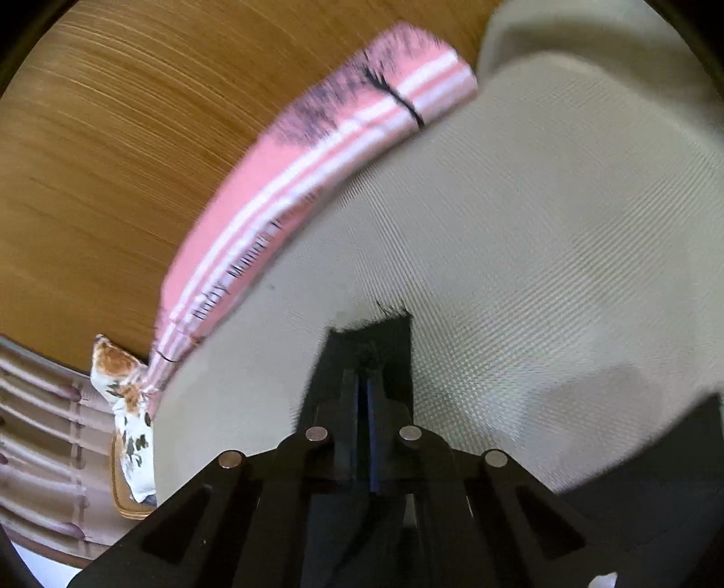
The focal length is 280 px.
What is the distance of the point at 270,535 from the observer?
42 millimetres

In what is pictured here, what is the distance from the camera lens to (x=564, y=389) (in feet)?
0.374

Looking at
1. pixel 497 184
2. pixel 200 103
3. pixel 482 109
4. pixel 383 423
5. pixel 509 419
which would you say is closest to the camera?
pixel 383 423

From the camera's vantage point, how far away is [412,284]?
0.204m

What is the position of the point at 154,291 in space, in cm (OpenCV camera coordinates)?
(-51.9, -3.6, 56.3)

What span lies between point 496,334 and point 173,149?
1.654 feet

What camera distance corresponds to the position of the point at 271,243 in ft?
1.035

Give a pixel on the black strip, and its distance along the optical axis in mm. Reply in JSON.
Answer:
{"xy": [390, 334], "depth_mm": 202}

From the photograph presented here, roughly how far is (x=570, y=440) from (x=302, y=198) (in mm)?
311

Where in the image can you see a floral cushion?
(126, 407)

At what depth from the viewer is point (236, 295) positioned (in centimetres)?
36.7

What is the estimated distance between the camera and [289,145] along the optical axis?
0.264 metres

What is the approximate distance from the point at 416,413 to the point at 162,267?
619mm

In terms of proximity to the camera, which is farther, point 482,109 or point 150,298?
point 150,298

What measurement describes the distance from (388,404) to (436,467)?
0.035 metres

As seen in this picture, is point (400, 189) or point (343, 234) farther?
point (343, 234)

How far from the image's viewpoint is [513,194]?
6.69 inches

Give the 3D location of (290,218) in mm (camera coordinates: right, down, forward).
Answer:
(-79, -100, 299)

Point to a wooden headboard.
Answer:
(112, 158)

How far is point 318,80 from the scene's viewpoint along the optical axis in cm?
30.6
